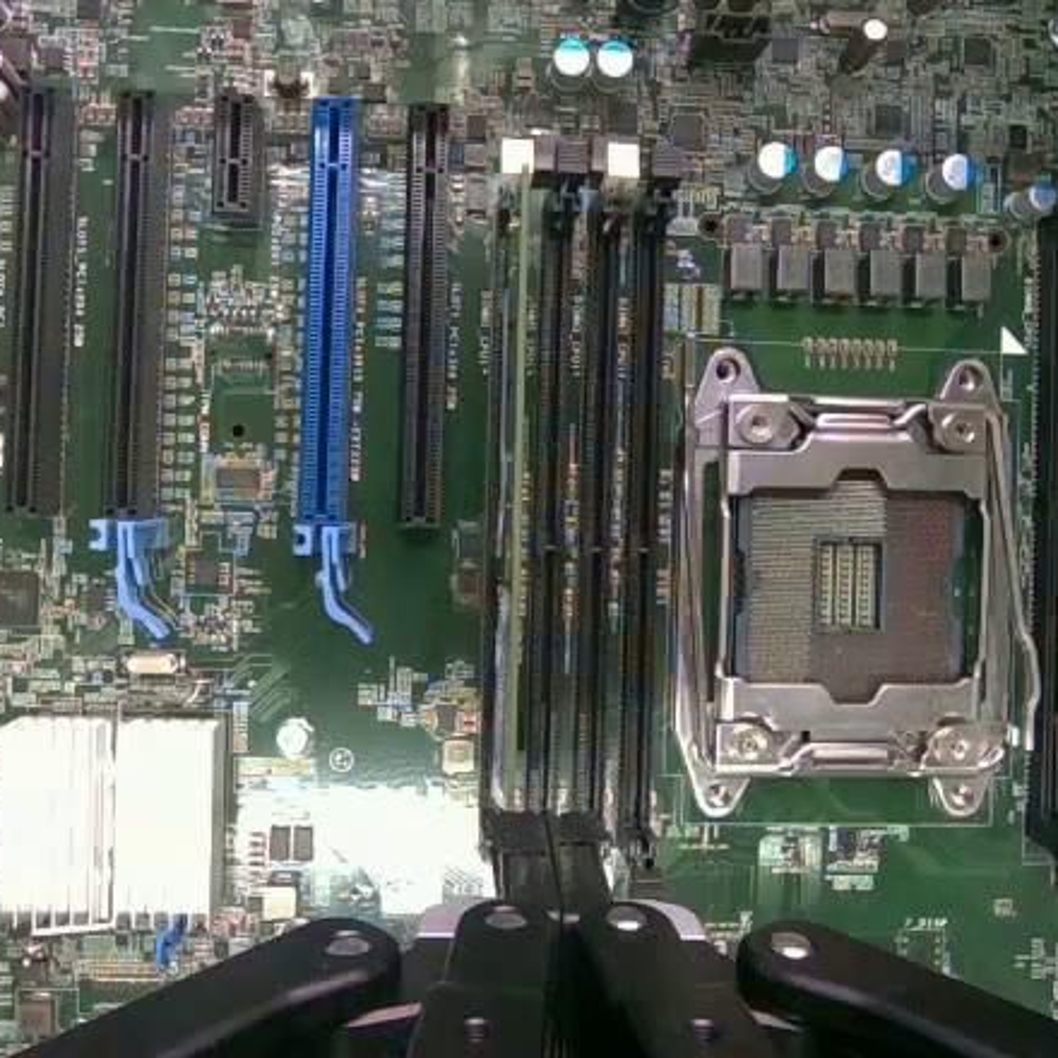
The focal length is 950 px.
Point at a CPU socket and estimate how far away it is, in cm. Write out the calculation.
Pixel: (850, 568)
Endpoints: (856, 400), (856, 775)
Span in pixels = 775 − 400 = 375 px
True span ≈ 8.2 cm
Depth = focal length × true span / span in pixels = 950 × 8.2 / 375 = 20.8 cm
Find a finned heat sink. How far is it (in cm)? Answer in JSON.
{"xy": [104, 816], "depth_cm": 19.4}
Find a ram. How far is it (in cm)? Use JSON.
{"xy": [518, 506], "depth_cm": 20.6}
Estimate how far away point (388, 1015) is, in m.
0.090
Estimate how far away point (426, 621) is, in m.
0.207
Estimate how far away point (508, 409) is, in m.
0.207
